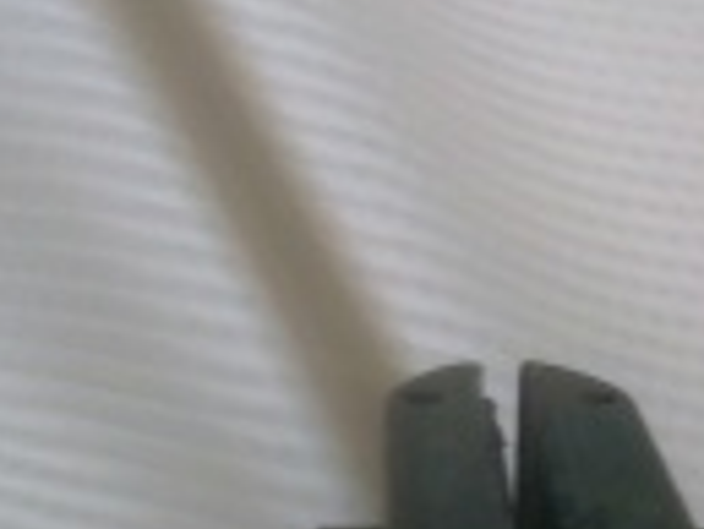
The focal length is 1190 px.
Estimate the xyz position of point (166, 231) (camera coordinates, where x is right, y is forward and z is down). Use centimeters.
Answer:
(-2.6, 17.3, -0.4)

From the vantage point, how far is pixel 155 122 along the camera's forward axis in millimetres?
179

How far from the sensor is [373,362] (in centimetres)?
16.2

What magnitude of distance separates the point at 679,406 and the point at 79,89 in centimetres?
9.9

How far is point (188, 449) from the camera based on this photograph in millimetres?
161

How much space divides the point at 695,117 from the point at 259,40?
0.064 m

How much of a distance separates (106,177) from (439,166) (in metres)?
0.049

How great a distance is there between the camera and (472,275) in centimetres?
16.5

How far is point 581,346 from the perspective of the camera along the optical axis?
15.9 cm

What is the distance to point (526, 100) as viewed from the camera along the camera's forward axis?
17.1 centimetres

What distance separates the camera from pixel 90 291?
17.2 centimetres

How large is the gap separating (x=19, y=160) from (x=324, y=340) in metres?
0.055

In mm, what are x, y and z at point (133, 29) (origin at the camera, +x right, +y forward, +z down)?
(-33, 184, -35)

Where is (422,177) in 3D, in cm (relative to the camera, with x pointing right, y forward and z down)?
(1.0, 17.0, -1.2)

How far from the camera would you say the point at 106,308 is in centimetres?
17.0

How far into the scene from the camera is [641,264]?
161 millimetres
